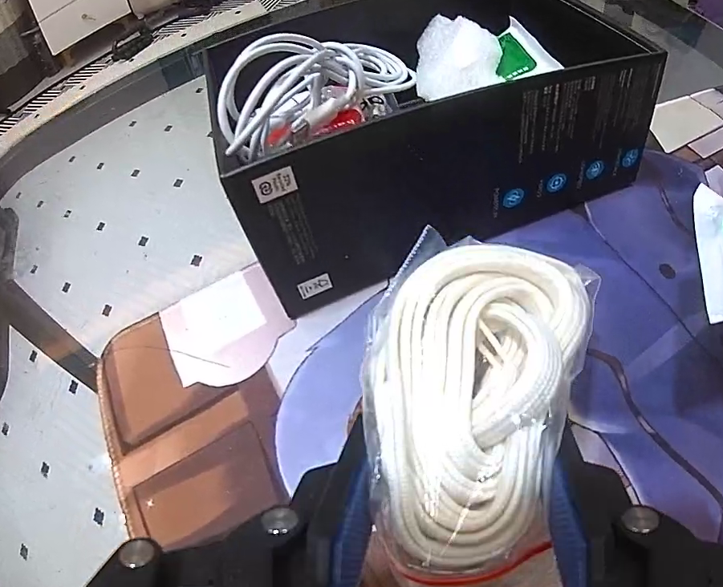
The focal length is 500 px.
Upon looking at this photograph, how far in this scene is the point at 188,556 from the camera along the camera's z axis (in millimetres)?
78

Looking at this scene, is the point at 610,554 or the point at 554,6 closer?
the point at 610,554

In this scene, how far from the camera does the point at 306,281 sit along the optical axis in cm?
18.6

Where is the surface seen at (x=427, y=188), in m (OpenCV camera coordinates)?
(0.023, -0.038, 0.172)

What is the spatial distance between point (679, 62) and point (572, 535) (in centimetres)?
36.0

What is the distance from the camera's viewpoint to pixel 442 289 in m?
0.130

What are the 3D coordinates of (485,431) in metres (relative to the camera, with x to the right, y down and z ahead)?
(0.028, 0.032, 0.107)

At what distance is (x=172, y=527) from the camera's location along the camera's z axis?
15.9 centimetres

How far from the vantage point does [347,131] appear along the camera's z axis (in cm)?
14.4

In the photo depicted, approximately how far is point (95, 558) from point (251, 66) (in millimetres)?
709

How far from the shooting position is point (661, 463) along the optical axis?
14.1cm

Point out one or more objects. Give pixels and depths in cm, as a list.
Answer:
- printed mat (707, 408): 14.7 cm
- bench (184, 62): 38.6 cm
- white foam roll (458, 51): 19.2 cm
- black box (466, 168): 17.1 cm

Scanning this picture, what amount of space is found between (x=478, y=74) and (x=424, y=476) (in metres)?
0.161

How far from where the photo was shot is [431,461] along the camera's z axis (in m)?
0.106

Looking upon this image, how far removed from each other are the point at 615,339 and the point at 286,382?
12.8cm

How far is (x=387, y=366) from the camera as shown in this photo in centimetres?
12.0

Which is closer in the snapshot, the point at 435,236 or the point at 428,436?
the point at 428,436

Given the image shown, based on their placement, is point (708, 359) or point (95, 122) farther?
point (95, 122)
